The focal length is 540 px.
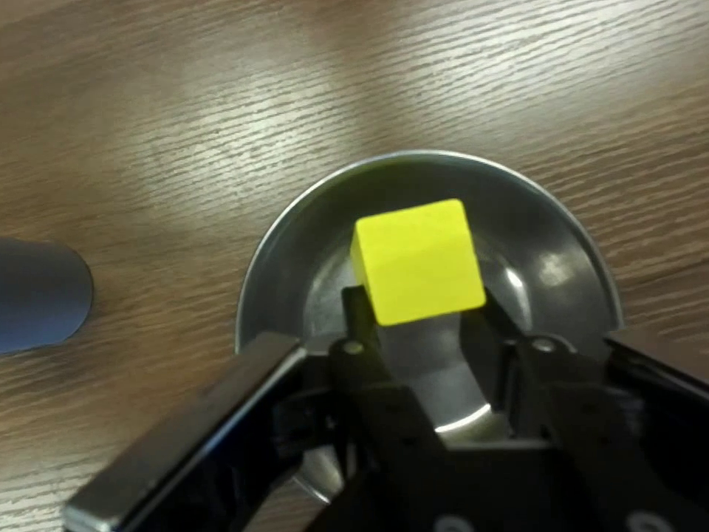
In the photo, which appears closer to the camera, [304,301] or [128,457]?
[128,457]

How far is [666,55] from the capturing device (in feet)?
0.748

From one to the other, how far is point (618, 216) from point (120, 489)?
0.212 m

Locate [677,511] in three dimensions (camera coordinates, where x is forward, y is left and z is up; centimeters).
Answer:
(7.5, -4.3, -3.3)

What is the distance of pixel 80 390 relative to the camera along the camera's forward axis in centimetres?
23.7

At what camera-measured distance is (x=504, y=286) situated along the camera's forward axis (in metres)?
0.221

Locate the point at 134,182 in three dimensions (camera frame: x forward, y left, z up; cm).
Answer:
(23.9, 9.9, 3.7)

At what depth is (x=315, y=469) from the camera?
204mm

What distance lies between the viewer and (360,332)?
0.134 metres

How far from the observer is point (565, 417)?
0.317 feet

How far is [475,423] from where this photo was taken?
22.6cm

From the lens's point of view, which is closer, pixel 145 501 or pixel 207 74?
pixel 145 501

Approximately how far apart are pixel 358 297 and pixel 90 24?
19.2 centimetres

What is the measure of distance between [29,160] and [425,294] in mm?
199

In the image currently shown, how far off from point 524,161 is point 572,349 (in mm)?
119

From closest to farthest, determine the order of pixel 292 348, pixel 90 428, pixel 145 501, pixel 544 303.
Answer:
pixel 145 501, pixel 292 348, pixel 544 303, pixel 90 428

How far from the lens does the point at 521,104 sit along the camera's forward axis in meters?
0.230

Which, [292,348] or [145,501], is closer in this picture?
[145,501]

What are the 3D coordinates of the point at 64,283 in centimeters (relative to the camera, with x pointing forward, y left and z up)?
(21.6, 11.9, -0.7)

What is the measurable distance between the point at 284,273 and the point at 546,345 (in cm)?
10.9

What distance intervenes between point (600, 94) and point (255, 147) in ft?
0.478

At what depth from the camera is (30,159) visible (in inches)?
9.52

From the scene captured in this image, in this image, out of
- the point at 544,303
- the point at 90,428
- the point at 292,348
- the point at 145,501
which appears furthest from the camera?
the point at 90,428
